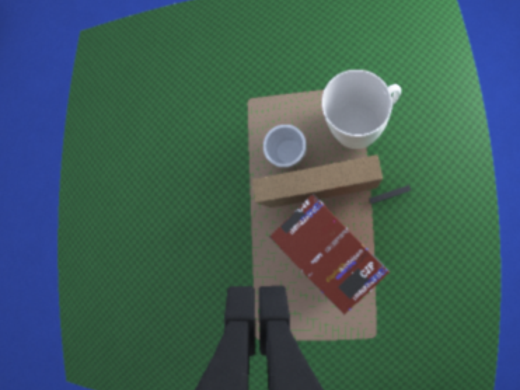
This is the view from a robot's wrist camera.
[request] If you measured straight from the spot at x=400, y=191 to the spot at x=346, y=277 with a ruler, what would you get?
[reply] 0.232 meters
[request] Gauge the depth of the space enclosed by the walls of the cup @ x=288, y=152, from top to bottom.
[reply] 0.047 meters
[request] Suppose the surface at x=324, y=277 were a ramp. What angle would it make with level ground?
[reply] 0°
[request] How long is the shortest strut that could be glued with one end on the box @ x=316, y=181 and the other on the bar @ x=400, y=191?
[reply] 0.012 meters
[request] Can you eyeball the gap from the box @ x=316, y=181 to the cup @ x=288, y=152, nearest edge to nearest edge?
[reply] 0.020 meters
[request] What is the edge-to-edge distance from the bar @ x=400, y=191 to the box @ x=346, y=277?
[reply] 0.054 meters
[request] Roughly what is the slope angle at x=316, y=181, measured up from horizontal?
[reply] 0°
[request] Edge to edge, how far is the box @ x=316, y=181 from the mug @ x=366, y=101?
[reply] 0.027 meters
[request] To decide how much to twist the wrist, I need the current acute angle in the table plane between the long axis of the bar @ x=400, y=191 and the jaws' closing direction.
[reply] 14°
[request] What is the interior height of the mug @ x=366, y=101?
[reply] 0.116 meters
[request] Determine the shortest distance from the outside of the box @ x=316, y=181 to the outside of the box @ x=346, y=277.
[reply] 0.012 meters
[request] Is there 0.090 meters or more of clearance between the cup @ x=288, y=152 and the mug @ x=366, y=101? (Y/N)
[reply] N
